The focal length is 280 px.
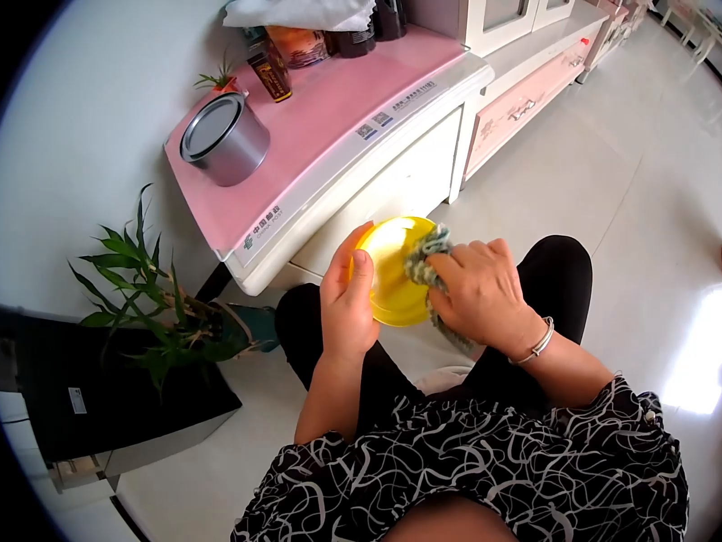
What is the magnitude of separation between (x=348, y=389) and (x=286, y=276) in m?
0.19

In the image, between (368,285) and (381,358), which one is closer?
(368,285)

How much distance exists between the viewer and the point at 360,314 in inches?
9.79

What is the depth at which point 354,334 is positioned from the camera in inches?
9.85

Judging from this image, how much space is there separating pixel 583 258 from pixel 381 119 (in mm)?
325

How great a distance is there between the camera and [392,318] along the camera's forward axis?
0.30 meters

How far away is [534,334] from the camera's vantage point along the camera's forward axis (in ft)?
0.69

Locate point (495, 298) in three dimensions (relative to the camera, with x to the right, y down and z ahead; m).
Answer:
(0.118, 0.025, 0.225)

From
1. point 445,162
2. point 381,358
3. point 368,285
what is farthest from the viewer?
point 445,162

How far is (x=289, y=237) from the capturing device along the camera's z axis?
288 mm

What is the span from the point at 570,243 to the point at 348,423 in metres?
0.38

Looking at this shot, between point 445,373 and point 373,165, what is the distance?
422 mm

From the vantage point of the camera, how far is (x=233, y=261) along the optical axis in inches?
11.47

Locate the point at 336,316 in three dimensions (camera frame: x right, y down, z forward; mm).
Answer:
(-23, 41, 248)

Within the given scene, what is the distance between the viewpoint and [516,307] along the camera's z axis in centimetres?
22.1

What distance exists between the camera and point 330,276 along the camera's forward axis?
0.853 feet

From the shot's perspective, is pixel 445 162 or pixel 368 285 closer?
pixel 368 285

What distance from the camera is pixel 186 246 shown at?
72.0 centimetres

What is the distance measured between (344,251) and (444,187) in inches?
17.74

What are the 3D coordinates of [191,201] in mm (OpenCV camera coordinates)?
(-235, -93, 320)

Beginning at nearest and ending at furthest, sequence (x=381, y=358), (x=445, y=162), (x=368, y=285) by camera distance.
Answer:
(x=368, y=285)
(x=381, y=358)
(x=445, y=162)

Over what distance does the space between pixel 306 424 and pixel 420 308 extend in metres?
0.20
